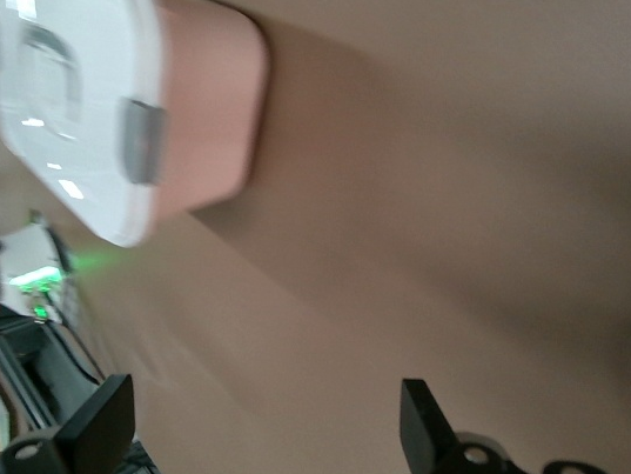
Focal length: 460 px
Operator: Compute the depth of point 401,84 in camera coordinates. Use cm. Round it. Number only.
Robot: 36
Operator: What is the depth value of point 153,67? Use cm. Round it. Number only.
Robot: 32
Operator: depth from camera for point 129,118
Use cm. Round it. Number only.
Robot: 34
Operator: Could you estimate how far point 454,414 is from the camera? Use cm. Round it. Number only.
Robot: 40
